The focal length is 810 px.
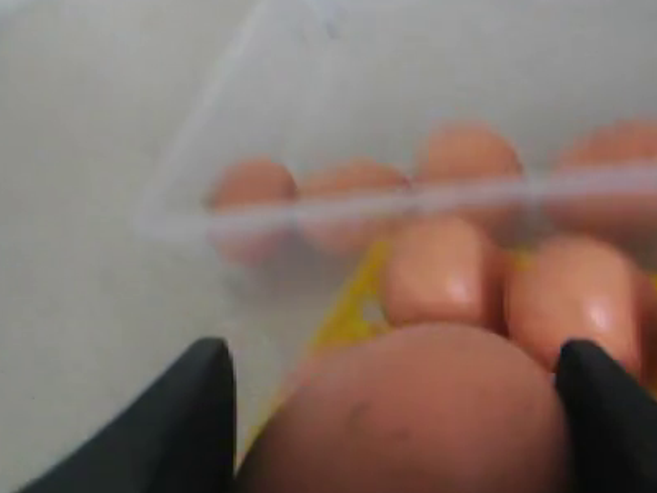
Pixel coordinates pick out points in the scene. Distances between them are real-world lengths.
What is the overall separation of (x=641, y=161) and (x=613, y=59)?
0.13 meters

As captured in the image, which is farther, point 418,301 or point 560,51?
point 560,51

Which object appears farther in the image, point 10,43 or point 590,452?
point 10,43

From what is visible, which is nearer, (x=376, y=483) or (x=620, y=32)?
(x=376, y=483)

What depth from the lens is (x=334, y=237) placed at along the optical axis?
1.028 ft

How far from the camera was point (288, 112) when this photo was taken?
446mm

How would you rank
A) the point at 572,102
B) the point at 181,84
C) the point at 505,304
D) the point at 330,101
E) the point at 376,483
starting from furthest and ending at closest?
the point at 181,84
the point at 330,101
the point at 572,102
the point at 505,304
the point at 376,483

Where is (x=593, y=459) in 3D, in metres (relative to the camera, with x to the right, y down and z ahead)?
(0.032, 0.026, 0.098)

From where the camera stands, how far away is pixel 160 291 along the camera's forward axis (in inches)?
16.48

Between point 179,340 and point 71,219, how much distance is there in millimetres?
167

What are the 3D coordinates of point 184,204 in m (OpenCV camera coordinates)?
(-0.062, -0.019, 0.361)

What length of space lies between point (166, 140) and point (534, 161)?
0.27m

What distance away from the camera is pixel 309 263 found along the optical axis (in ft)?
1.12

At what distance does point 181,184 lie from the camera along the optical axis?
0.36 meters

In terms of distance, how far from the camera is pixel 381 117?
419mm

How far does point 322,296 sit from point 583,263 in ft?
0.53

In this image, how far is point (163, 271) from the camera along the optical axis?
1.403 ft

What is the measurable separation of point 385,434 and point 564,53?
0.33 meters

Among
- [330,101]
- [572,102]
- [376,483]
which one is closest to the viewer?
[376,483]

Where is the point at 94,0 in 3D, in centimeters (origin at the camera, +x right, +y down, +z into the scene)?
(-21.8, -23.1, 77.0)

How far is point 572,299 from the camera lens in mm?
208

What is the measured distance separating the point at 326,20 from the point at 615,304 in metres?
0.34

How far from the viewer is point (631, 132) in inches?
10.30
